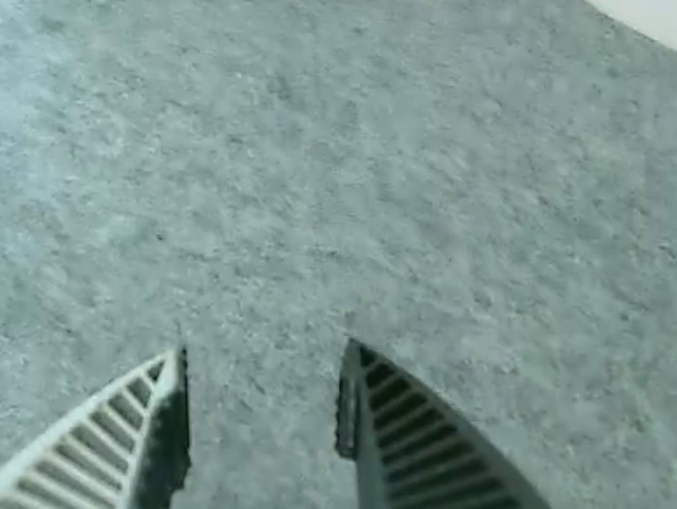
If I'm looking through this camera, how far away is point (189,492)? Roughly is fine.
20 centimeters
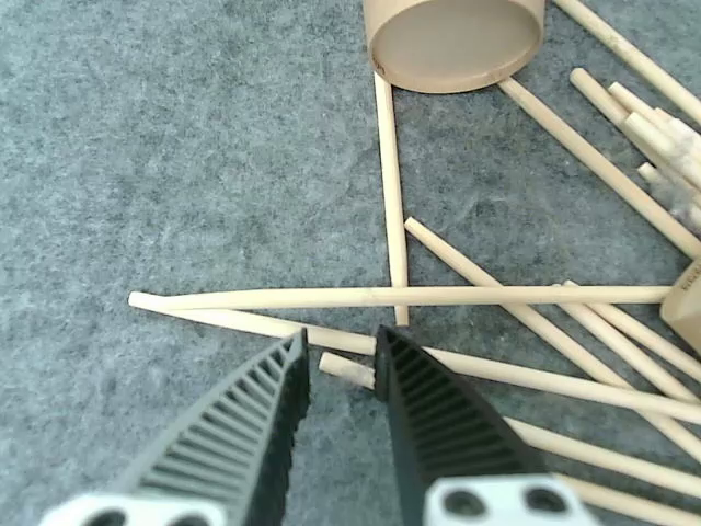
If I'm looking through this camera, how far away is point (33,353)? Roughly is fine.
15 centimeters
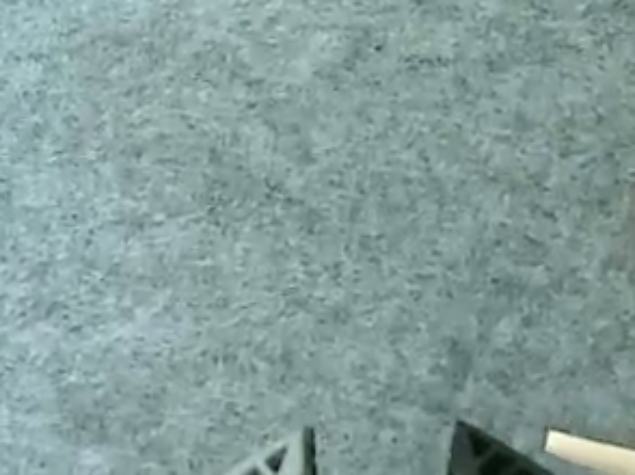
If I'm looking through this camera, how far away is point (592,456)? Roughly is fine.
17 centimeters
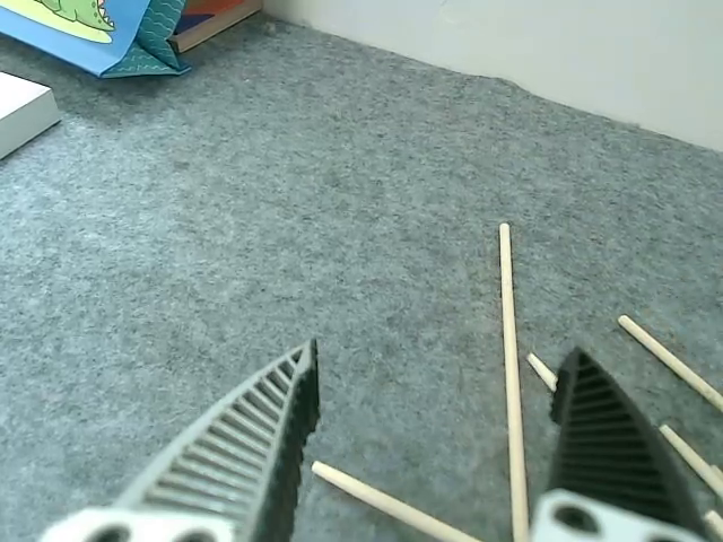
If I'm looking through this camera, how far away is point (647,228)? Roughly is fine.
32 centimeters
